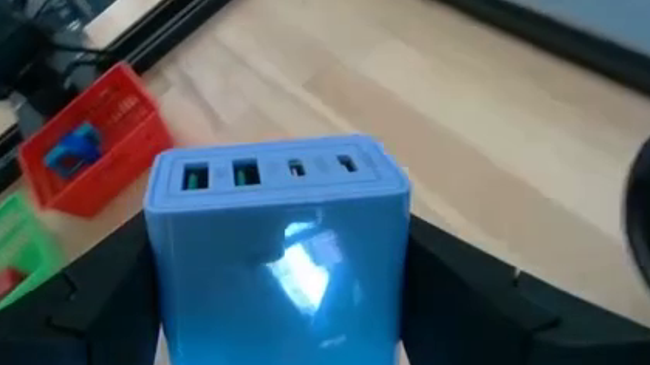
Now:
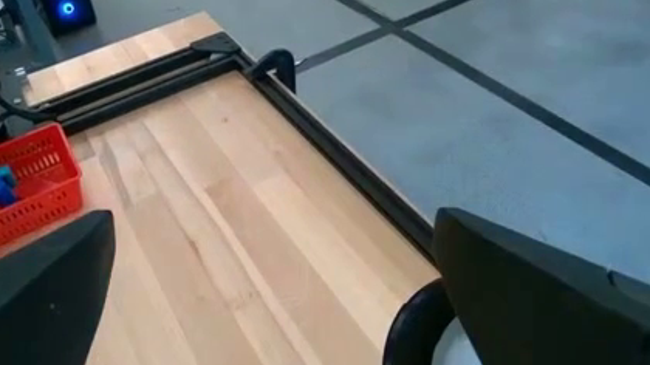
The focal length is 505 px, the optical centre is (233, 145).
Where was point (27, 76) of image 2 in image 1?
[83, 29]
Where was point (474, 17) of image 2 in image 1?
out of view
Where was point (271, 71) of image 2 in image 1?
out of view
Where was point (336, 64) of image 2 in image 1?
out of view
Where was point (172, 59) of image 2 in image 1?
out of view
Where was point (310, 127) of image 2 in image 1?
out of view
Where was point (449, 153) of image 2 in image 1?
out of view
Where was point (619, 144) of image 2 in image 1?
out of view
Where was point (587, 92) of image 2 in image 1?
out of view
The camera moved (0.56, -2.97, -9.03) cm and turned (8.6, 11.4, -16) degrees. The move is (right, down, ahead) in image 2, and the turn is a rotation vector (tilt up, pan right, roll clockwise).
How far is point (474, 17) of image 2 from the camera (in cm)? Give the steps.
Same point in image 1: out of view, so can't triangulate
Depth by eye: about 233.1 cm
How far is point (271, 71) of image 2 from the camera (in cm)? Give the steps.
Same point in image 1: out of view, so can't triangulate
Depth by eye: about 72.0 cm
